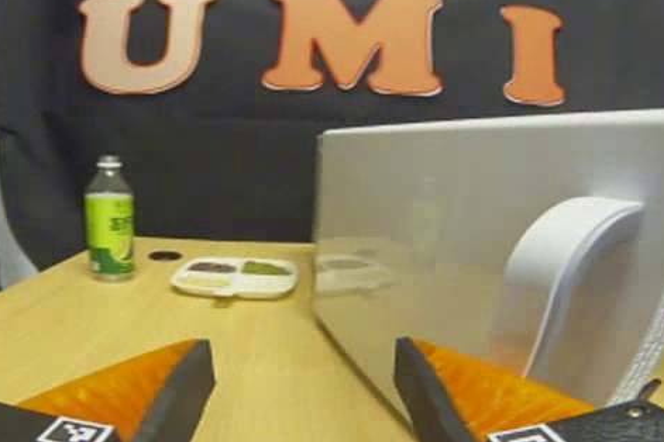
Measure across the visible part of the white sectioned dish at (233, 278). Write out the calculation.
Real size ~ 17.4 cm
Opposite edges: (171, 276), (298, 280)
Size in the image = sqrt((298 - 171)**2 + (280 - 276)**2) = 127 px
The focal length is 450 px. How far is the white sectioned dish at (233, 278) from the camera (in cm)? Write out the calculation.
Depth = focal length * real size / size in the image = 450 * 17.4 / 127 = 61.7 cm
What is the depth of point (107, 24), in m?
0.866
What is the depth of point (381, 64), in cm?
86.7
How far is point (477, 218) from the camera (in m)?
0.202
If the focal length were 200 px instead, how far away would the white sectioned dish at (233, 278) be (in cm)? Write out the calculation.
Depth = focal length * real size / size in the image = 200 * 17.4 / 127 = 27.4 cm
